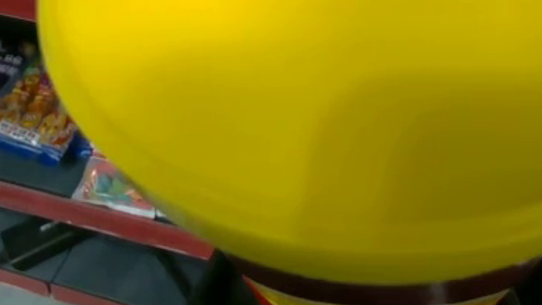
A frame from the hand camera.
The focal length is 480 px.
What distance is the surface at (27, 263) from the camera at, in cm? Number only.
111.0
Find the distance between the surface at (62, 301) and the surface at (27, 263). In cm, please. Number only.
12.0
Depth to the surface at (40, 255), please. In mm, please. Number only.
1113
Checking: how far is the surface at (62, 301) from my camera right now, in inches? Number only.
45.3
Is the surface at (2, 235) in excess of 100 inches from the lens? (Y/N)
N
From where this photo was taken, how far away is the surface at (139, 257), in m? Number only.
1.098
